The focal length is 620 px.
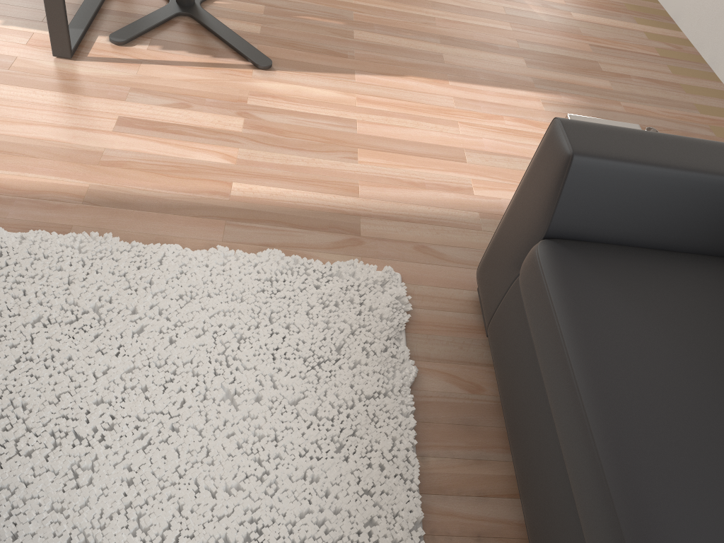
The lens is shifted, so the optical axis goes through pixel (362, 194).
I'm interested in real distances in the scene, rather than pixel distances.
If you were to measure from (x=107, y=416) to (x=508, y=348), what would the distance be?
937mm

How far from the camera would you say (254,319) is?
5.30ft

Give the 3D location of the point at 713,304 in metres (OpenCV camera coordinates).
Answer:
(0.76, 0.24, 1.34)

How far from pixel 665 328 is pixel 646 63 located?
91.2 inches

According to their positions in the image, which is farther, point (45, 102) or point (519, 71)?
point (519, 71)

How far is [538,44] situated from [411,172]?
1.34m

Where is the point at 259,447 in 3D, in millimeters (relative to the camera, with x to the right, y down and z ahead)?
(-227, 562, 1380)

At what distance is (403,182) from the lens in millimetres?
2167

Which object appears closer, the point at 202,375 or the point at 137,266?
the point at 202,375

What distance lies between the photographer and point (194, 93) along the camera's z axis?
2.29 meters

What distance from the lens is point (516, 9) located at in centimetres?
337

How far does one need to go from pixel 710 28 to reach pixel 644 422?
9.70 feet

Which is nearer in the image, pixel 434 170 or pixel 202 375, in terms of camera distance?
pixel 202 375

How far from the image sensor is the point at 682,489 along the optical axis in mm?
1019

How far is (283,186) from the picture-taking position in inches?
80.1

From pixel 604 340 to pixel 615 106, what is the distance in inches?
74.0

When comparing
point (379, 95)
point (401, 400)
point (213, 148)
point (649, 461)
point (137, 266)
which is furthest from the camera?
point (379, 95)

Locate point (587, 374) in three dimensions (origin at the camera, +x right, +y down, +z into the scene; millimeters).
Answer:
(421, 336, 1162)

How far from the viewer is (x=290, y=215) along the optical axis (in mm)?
1946

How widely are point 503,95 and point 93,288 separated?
72.8 inches

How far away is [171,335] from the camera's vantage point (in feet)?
5.03

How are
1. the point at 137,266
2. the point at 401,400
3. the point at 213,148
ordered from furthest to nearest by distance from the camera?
the point at 213,148, the point at 137,266, the point at 401,400

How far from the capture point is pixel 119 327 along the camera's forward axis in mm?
1520
